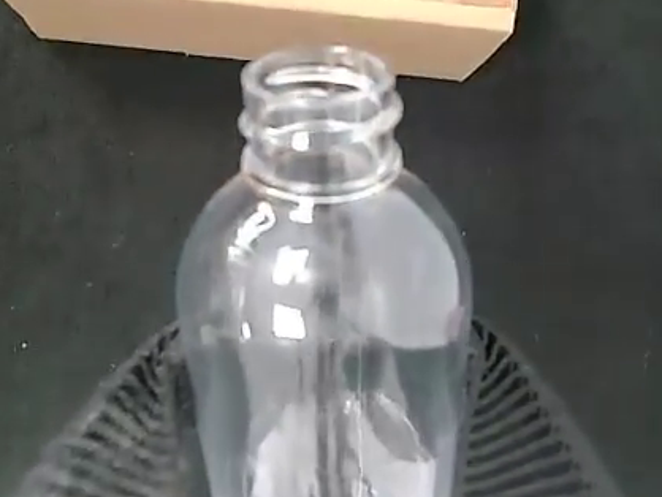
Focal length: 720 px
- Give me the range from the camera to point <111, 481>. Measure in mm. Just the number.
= 93
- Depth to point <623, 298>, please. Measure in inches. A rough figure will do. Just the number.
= 10
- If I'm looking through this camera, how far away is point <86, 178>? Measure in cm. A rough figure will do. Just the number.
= 24
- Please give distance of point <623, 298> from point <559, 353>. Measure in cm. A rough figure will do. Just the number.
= 3
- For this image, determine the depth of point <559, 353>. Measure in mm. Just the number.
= 263
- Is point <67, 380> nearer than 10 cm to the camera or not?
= no
